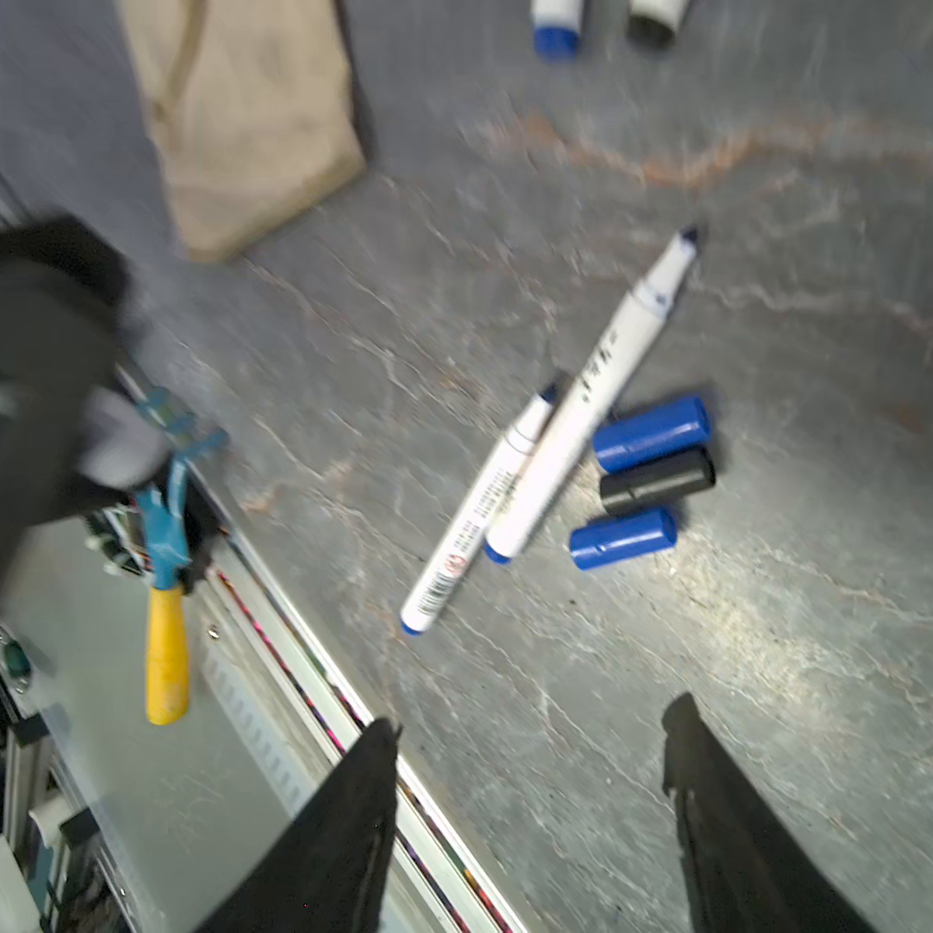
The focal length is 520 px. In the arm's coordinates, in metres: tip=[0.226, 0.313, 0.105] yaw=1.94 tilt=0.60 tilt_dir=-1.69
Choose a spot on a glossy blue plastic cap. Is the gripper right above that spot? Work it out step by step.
Glossy blue plastic cap: pixel (652, 432)
Where the gripper would land: (674, 562)
Error right in the image ≈ -0.005 m
Error up in the image ≈ 0.042 m
Image right, in the arm's axes = (cos(yaw), sin(yaw)) = (cos(1.94), sin(1.94)) = (-0.361, 0.933)
Image up, in the arm's axes = (-sin(yaw), cos(yaw)) = (-0.933, -0.361)
Move = error right * image right + error up * image up = -0.005 * (-0.361, 0.933) + 0.042 * (-0.933, -0.361) = (-0.037, -0.020) m
Target = tip + move = (0.226, 0.313) + (-0.037, -0.020) = (0.189, 0.293) m
Distance to move = sqrt((-0.037)^2 + (-0.020)^2) = 0.042 m
Lined up (within 0.02 m)? 0.042 >= 0.02, so no
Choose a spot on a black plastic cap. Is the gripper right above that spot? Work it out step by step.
Black plastic cap: pixel (656, 480)
Where the gripper would land: (674, 562)
Error right in the image ≈ -0.003 m
Error up in the image ≈ 0.028 m
Image right, in the arm's axes = (cos(yaw), sin(yaw)) = (cos(1.94), sin(1.94)) = (-0.361, 0.933)
Image up, in the arm's axes = (-sin(yaw), cos(yaw)) = (-0.933, -0.361)
Move = error right * image right + error up * image up = -0.003 * (-0.361, 0.933) + 0.028 * (-0.933, -0.361) = (-0.025, -0.013) m
Target = tip + move = (0.226, 0.313) + (-0.025, -0.013) = (0.201, 0.300) m
Distance to move = sqrt((-0.025)^2 + (-0.013)^2) = 0.028 m
Lined up (within 0.02 m)? 0.028 >= 0.02, so no
